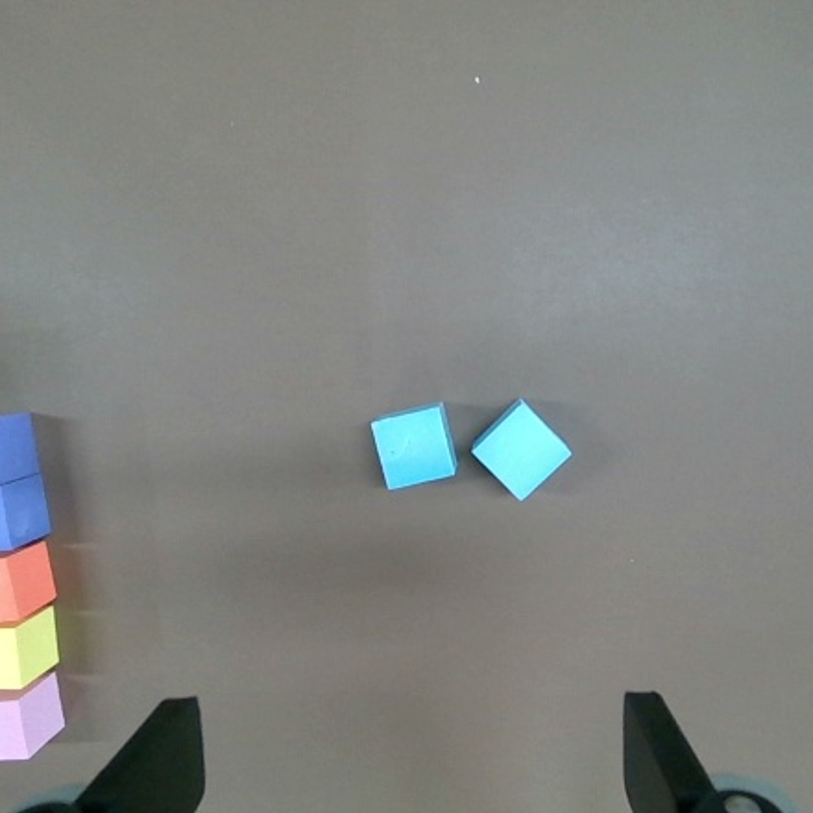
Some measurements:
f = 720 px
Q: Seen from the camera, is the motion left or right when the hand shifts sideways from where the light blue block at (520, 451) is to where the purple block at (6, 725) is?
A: Left.
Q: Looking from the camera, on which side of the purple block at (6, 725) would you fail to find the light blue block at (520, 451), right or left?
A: Left.
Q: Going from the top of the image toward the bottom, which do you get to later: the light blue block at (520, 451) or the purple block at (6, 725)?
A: The purple block.
